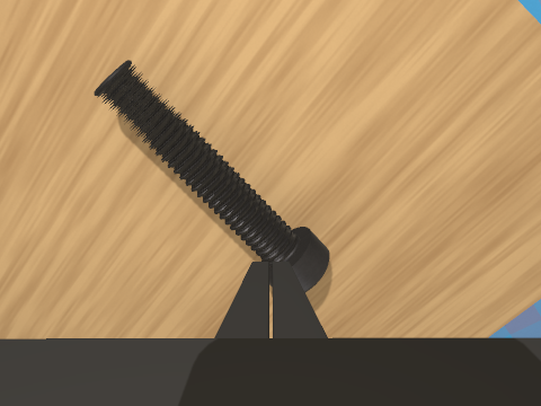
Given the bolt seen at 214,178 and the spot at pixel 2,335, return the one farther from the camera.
spot at pixel 2,335
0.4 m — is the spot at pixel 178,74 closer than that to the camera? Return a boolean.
True
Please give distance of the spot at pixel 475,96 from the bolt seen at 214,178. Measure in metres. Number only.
0.113
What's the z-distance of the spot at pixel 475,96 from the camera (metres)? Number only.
0.190
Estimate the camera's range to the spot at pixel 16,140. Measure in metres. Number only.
0.201
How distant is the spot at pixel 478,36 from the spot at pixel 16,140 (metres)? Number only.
0.200
